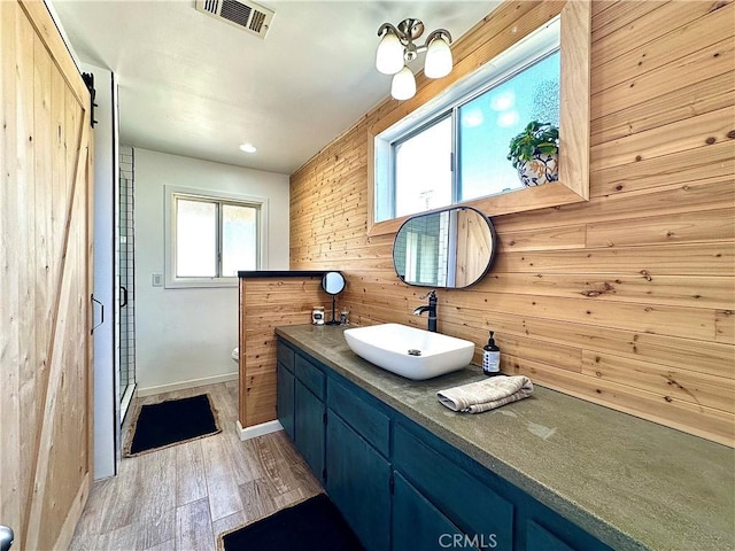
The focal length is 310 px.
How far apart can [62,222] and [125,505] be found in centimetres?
153

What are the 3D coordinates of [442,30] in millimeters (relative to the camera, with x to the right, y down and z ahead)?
(343, -1119, 1405)

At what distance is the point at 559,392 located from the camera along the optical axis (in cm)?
117

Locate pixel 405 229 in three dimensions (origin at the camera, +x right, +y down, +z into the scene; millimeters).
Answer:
(242, -293, 1938)

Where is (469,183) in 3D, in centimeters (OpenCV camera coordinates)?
(56, -51, 168)

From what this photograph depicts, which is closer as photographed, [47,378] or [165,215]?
[47,378]

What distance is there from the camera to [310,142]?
2922mm

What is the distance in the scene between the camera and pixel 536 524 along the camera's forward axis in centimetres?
69

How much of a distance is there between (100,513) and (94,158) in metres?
1.99

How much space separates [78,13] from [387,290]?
2149mm

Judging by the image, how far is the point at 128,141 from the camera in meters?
2.92

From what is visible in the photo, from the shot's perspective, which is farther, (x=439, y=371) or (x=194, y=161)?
(x=194, y=161)

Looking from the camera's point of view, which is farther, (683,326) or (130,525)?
(130,525)

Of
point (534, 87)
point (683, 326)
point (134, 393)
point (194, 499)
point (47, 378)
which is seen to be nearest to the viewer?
point (683, 326)

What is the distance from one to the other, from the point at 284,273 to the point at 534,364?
176 cm

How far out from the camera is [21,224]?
96cm

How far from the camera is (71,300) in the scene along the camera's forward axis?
1.43 meters

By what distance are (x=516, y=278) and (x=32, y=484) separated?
194 centimetres

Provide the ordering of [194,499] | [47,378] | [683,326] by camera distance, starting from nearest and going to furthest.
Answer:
[683,326] → [47,378] → [194,499]

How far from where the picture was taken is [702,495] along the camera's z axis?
2.08 feet

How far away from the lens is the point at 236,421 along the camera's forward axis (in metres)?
2.58

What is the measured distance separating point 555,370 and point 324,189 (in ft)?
8.22

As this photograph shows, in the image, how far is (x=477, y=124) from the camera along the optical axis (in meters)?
1.66
